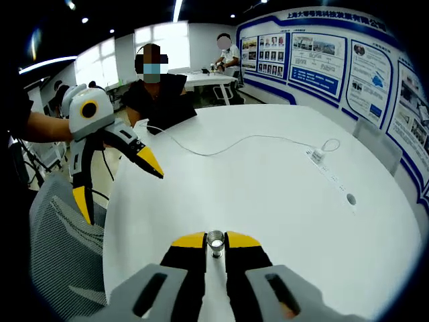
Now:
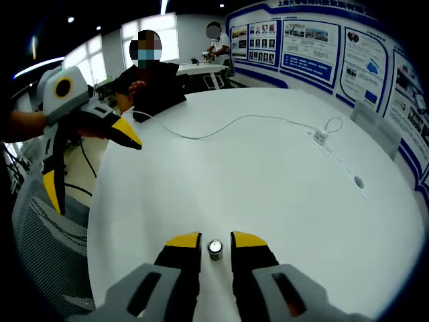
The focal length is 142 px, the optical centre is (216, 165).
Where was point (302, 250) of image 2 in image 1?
[289, 257]
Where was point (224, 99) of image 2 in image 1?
[232, 116]
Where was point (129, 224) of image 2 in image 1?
[144, 226]
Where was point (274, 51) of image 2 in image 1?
[283, 64]
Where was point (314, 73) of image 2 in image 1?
[320, 87]
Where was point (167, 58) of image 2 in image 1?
[179, 66]
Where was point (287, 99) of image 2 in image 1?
[292, 117]
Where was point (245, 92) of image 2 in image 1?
[253, 109]
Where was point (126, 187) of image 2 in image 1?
[141, 195]
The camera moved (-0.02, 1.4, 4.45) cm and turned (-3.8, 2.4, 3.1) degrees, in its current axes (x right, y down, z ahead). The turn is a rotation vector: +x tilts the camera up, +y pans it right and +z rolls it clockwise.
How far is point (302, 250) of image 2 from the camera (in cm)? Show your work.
Same point in image 1: (289, 257)
Lens distortion: too large to triangulate
Estimated depth ≈ 14.6 cm
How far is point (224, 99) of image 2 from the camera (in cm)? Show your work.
Same point in image 1: (232, 116)
Lens distortion: too large to triangulate
Estimated depth ≈ 53.3 cm
